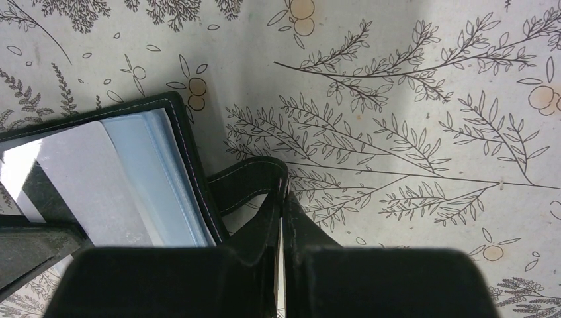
> I'm trying to tell which is farther from the camera, point (190, 297) or point (534, 119).
point (534, 119)
> I'm trying to tell which is farther from the camera, point (96, 287) or point (214, 165).
point (214, 165)
> Guess how far point (321, 144) is from the lens. I need it in centimetres. Roughly is fine.
14
> is point (303, 116) further away than 9.5 centimetres from cam
Answer yes or no.
Yes
> the camera and point (176, 153) more than 9 centimetres apart? Answer yes or no.
Yes
